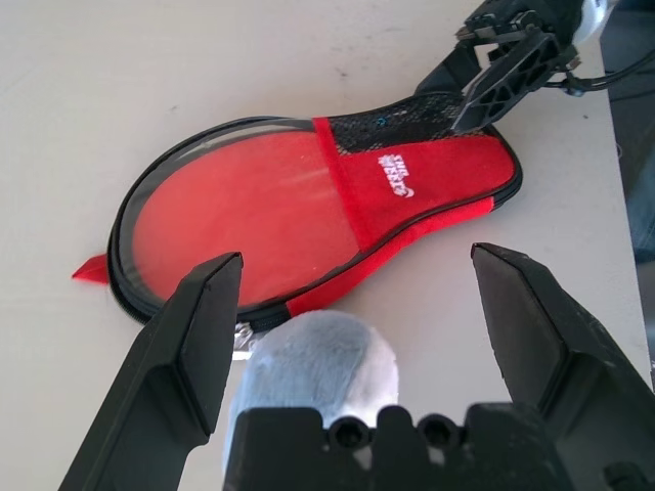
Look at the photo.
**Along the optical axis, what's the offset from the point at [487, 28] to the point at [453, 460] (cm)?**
approximately -24.0 cm

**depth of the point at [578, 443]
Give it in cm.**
approximately 7.4 cm

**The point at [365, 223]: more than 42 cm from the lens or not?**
no

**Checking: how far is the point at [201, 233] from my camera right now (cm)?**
approximately 27.5 cm

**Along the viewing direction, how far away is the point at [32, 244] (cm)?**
approximately 28.8 cm

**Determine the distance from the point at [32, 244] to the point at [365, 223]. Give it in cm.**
approximately 23.9 cm

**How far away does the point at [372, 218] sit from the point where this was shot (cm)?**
approximately 26.8 cm

